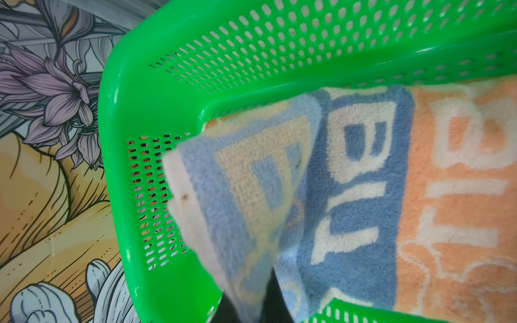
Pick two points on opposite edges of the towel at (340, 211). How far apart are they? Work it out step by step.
Real span ≈ 12.2 cm
Endpoints: (340, 88), (340, 299)
Span in pixels = 299 - 88 = 211 px
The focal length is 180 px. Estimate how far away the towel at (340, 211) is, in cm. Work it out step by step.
Depth = focal length × real span / span in pixels = 180 × 12.2 / 211 = 10.4 cm
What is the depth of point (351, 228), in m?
0.105
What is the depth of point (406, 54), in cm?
13.0
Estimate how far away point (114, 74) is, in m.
0.149
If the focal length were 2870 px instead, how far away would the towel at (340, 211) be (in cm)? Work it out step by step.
Depth = focal length × real span / span in pixels = 2870 × 12.2 / 211 = 165.9 cm
